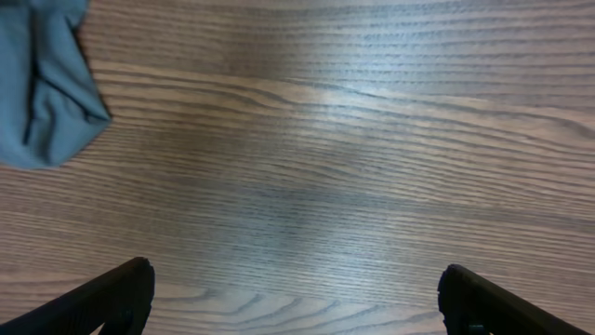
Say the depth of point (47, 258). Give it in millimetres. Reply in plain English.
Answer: Looks like 232 mm.
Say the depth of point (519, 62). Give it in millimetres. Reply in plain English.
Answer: Looks like 186 mm.
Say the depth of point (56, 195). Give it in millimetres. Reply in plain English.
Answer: Looks like 216 mm.
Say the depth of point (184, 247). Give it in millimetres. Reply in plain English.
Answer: Looks like 227 mm.
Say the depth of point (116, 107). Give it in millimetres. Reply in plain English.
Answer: Looks like 198 mm.
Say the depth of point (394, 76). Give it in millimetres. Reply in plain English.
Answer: Looks like 189 mm.
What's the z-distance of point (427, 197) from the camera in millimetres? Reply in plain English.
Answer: Around 212 mm.
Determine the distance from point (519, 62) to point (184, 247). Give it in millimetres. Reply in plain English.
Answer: Looks like 259 mm.
